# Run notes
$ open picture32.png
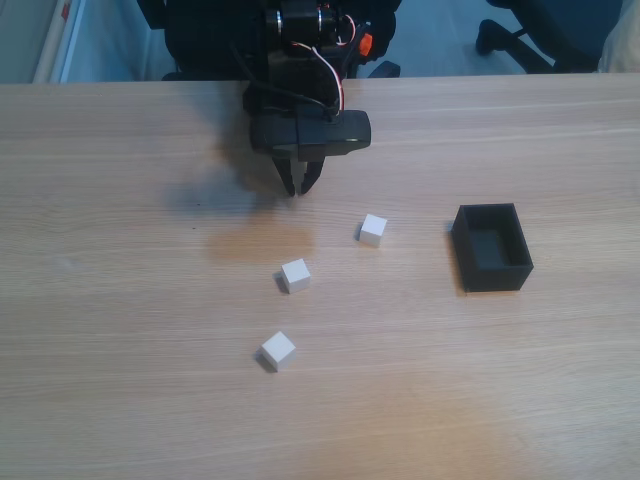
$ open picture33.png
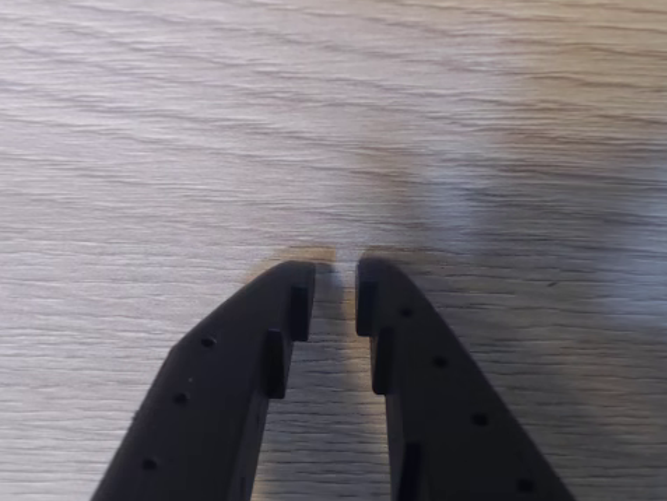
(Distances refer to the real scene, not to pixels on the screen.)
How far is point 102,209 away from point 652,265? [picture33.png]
about 12.9 centimetres
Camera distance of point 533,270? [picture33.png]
about 12.1 centimetres
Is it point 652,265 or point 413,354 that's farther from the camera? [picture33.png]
point 652,265
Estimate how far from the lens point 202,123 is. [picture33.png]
about 10.6 centimetres
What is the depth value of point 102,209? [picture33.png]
about 10.5 centimetres
